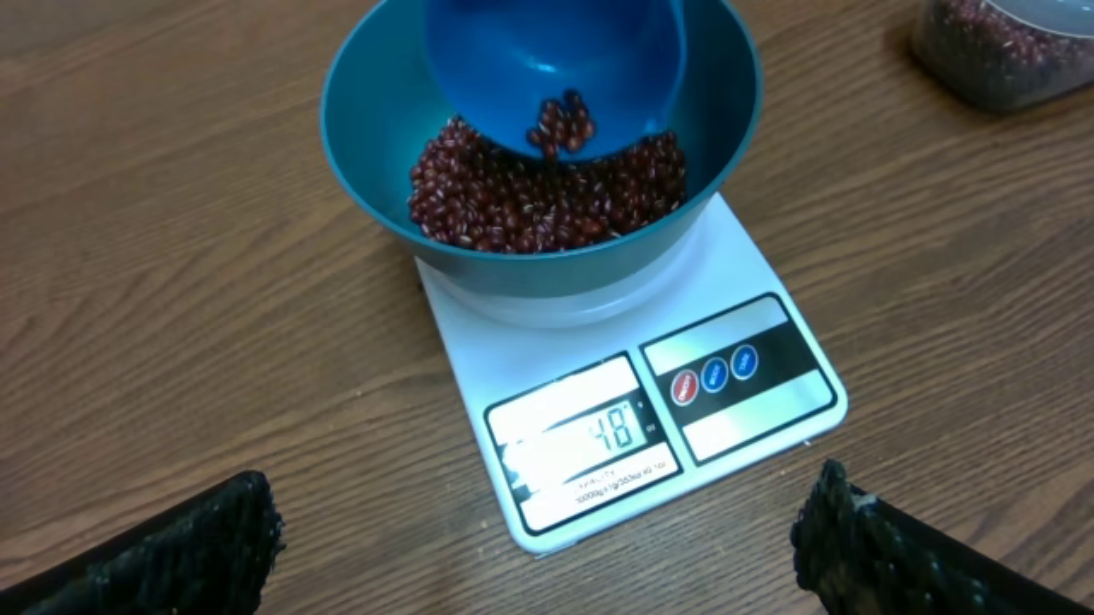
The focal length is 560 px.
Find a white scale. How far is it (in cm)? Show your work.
Position in the image: (643, 383)
Opposite edges: (468, 413), (790, 297)
Size in pixels = √((790 − 468)² + (413 − 297)²) = 342 px
Real size ≈ 15.1 cm
Depth = focal length × real size ÷ size in pixels = 560 × 15.1 ÷ 342 = 24.7 cm
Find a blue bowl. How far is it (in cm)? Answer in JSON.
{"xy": [385, 111], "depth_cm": 24.9}
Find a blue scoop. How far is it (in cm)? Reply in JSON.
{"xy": [515, 50], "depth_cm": 21.9}
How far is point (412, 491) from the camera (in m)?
0.242
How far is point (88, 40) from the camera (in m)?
0.414
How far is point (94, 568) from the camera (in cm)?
6.2
